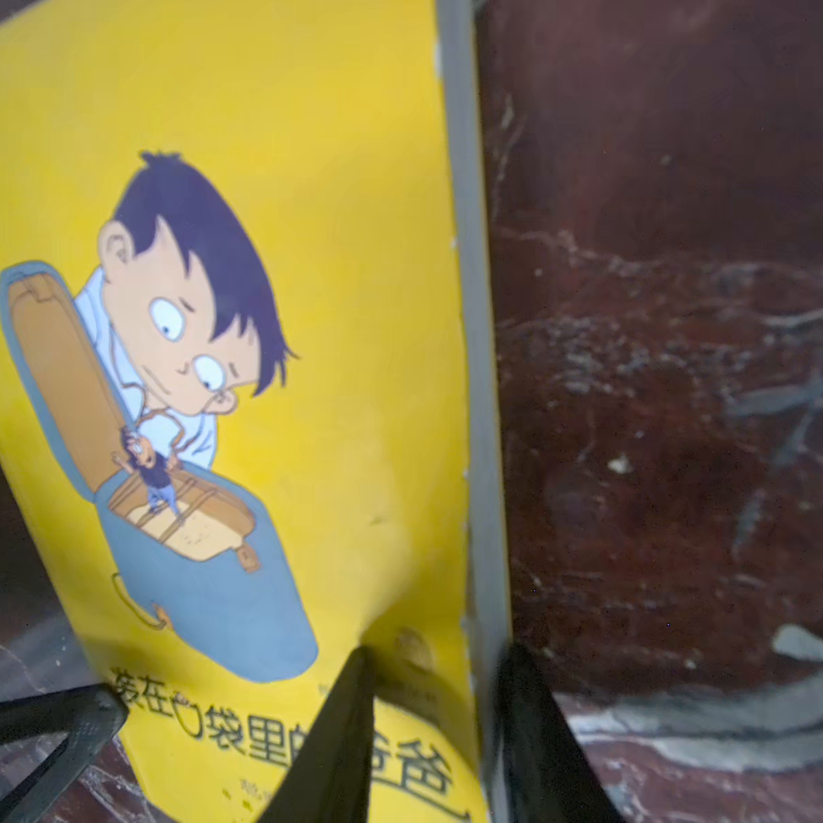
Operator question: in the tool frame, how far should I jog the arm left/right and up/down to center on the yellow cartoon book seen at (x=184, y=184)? Left 42 mm; up 84 mm.
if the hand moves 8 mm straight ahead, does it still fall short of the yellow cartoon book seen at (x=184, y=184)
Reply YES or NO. YES.
